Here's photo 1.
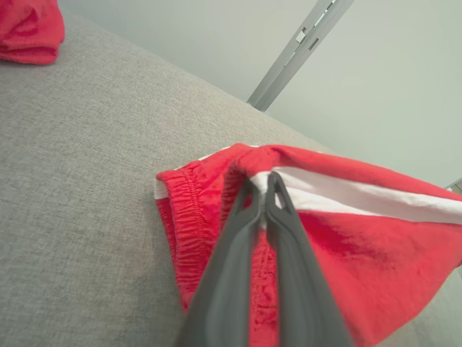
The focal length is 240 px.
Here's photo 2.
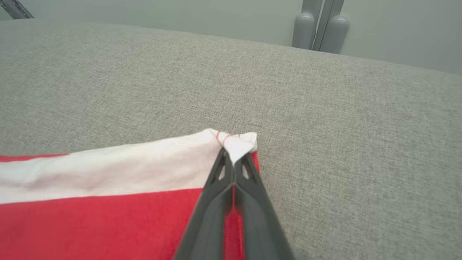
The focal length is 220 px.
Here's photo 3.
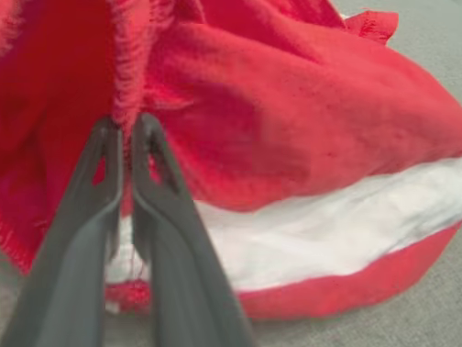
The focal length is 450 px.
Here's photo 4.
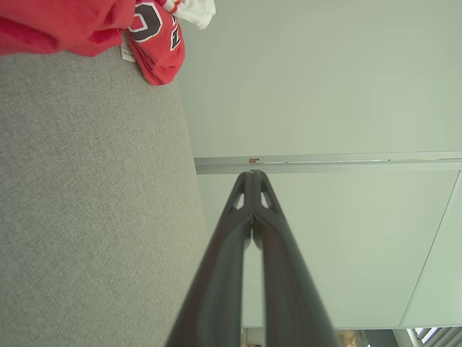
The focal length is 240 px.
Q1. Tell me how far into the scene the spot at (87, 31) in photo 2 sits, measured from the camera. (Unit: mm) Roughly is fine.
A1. 276 mm.

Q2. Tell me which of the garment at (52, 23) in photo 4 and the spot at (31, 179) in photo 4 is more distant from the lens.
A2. The spot at (31, 179) in photo 4.

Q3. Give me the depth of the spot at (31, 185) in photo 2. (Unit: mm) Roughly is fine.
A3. 136 mm.

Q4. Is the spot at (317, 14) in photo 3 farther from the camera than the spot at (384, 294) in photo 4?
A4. No.

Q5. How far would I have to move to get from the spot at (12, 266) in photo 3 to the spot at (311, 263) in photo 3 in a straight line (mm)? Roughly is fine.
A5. 103 mm.

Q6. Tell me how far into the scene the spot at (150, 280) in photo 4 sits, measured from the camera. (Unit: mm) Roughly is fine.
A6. 302 mm.

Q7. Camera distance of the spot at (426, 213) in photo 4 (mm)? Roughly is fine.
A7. 890 mm.

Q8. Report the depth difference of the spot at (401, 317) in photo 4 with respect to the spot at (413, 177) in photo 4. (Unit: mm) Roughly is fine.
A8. 419 mm.

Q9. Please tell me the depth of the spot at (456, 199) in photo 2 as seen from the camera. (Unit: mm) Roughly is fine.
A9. 131 mm.

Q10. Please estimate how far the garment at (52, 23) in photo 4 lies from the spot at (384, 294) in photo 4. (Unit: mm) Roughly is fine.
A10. 1515 mm.

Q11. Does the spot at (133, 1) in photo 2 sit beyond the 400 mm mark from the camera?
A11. Yes.

